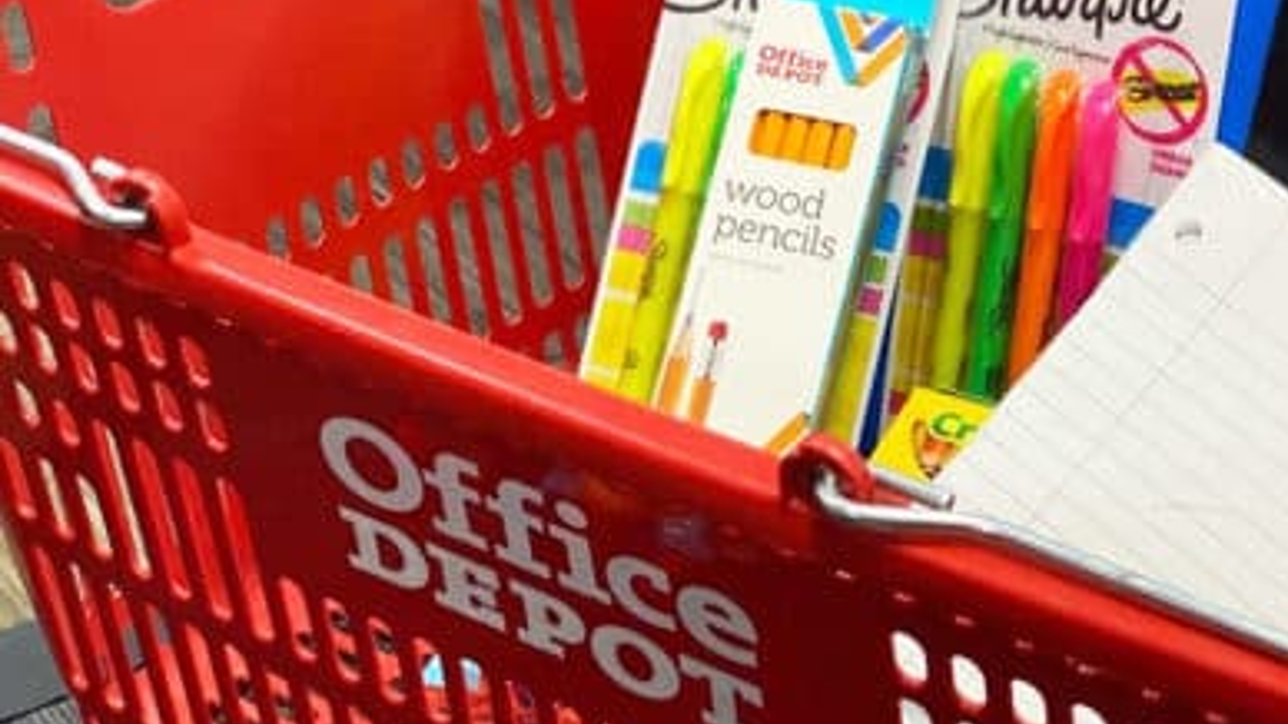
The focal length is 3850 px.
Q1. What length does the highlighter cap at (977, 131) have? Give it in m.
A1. 0.05m

